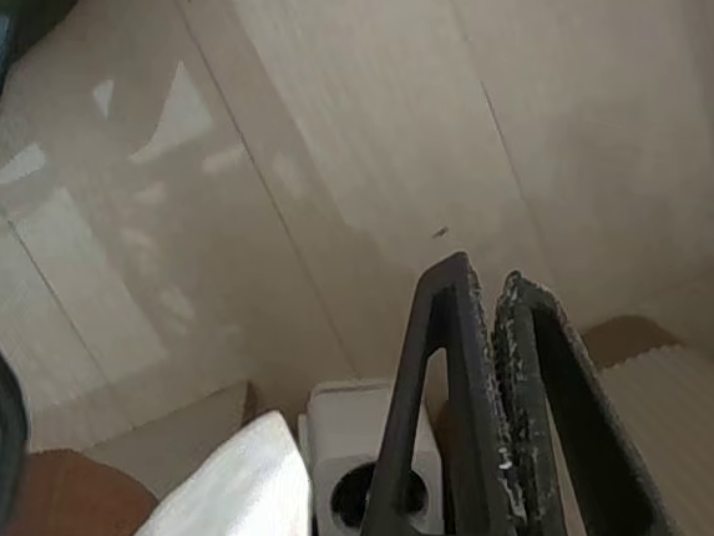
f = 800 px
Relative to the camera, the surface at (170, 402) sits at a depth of 0.753 m.
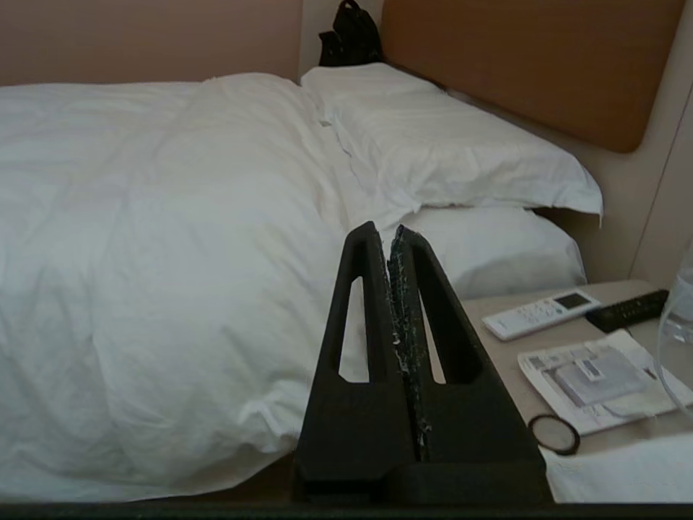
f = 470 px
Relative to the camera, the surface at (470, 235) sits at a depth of 0.809 m.
